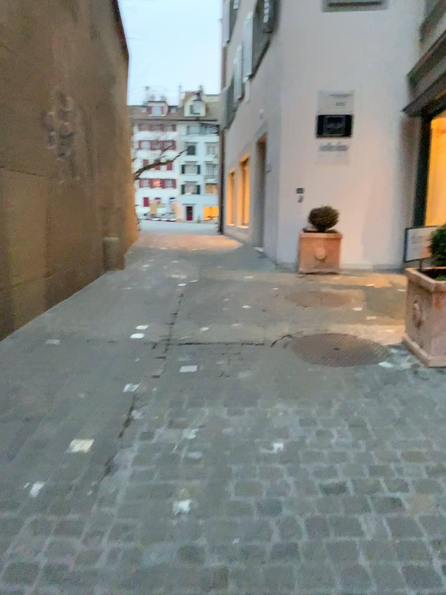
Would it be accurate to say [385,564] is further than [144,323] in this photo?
No

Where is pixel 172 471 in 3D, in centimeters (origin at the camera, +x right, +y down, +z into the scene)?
(-21, 75, 204)

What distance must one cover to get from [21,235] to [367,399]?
2795 millimetres

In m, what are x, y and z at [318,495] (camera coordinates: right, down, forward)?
(0.37, 0.77, 1.87)

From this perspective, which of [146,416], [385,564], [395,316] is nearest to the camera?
[385,564]

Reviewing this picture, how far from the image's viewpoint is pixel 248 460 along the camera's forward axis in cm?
210

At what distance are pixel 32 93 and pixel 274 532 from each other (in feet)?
12.4

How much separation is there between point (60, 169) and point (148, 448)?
3218 mm

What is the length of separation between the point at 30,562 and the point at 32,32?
13.2ft

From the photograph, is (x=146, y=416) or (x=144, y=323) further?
(x=144, y=323)

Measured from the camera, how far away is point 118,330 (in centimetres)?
384

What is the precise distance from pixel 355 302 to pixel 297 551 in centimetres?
343

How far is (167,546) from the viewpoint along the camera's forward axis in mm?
1622

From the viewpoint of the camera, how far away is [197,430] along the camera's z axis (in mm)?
2371

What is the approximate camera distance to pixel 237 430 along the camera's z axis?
7.75 ft

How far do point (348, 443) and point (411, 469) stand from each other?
0.94 feet

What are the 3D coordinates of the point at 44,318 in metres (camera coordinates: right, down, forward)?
(-1.46, 0.23, 4.05)

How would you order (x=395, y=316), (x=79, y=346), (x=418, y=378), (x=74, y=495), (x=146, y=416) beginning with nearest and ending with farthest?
(x=74, y=495) → (x=146, y=416) → (x=418, y=378) → (x=79, y=346) → (x=395, y=316)

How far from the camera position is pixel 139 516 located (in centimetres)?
178

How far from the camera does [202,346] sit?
139 inches

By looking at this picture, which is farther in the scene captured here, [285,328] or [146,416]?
[285,328]

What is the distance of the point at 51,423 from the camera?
7.88 ft

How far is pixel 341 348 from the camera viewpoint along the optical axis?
3.45 meters
